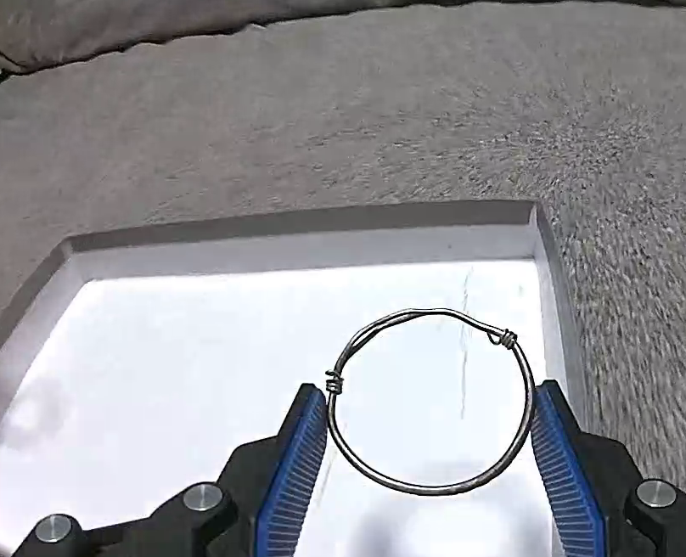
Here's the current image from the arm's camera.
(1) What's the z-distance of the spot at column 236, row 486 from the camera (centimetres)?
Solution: 8.4 cm
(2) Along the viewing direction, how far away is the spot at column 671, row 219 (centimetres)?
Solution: 23.7 cm
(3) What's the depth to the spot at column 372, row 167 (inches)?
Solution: 13.4 in
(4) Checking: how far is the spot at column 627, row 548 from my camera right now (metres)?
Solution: 0.061 m
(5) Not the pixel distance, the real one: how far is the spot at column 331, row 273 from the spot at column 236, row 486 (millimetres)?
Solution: 191 mm
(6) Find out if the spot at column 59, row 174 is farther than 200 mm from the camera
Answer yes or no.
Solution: Yes
